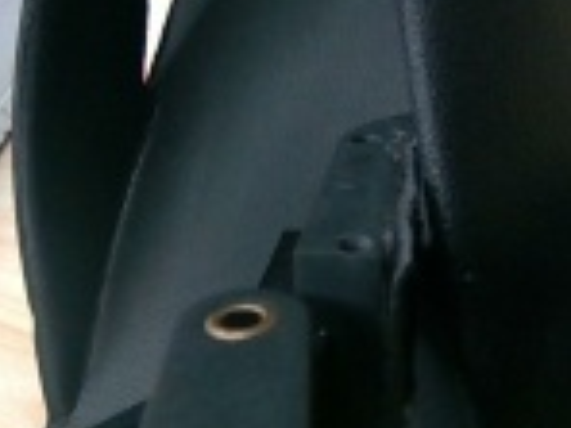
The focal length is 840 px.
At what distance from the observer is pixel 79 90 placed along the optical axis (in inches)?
6.58

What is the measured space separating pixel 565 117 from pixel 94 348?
107 millimetres

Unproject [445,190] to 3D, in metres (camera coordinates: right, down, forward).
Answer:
(0.015, -0.002, 0.077)

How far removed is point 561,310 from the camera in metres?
0.081

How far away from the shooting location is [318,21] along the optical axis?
15.6 centimetres

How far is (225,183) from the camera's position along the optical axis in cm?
15.2

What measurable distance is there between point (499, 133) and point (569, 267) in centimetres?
1.6

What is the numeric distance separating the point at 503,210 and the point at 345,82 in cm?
6.6

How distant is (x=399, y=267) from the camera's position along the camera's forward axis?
0.239ft

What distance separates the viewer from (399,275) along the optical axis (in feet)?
0.238

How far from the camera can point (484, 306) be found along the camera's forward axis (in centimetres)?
7.8

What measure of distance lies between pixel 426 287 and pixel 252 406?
2.5 centimetres

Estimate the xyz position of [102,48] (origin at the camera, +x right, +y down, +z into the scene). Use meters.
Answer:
(-0.034, -0.032, 0.170)

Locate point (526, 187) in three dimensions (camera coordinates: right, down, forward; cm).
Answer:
(2.3, -0.3, 7.9)

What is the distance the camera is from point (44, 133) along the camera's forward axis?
0.531 feet

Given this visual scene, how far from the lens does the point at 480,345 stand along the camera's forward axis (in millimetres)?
78
